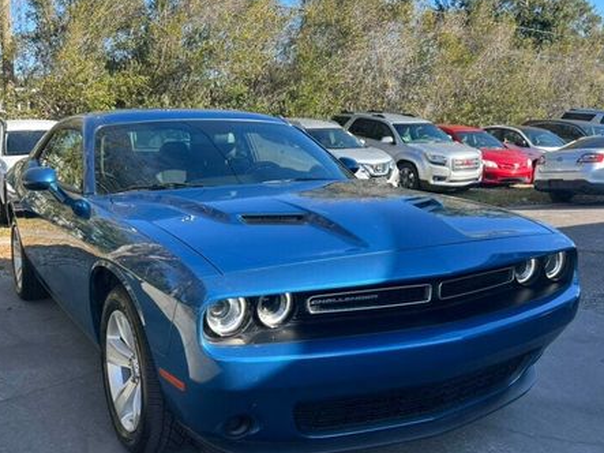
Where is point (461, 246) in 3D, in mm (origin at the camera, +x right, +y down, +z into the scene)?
(661, 84, 2913)

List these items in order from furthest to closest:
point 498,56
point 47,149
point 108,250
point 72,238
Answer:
point 498,56
point 47,149
point 72,238
point 108,250

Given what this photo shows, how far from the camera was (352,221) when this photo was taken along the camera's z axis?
3.06 m

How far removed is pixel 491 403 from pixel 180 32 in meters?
14.2

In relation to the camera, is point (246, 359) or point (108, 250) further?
point (108, 250)

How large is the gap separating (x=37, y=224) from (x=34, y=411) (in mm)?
1580

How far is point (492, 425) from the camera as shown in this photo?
3524mm

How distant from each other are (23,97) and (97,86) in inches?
58.6

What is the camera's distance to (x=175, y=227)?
9.84 ft

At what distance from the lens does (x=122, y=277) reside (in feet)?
9.82

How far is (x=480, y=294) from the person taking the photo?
9.85 ft

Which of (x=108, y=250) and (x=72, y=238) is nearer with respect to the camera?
(x=108, y=250)

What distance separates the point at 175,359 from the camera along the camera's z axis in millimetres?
2593

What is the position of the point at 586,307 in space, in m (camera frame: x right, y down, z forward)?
(2.39, 0.69, 5.93)

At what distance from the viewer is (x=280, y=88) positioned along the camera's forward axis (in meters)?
18.6

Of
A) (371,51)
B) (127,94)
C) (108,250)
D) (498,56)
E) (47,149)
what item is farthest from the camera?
(498,56)

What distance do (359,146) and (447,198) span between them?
10.5m

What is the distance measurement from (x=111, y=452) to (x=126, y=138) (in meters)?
1.87

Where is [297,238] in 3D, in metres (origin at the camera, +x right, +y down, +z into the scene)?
(-0.02, 0.05, 2.83)

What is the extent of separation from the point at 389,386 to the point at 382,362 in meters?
0.13

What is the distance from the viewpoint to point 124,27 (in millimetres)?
15862

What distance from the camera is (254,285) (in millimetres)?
2468

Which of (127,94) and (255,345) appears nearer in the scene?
(255,345)
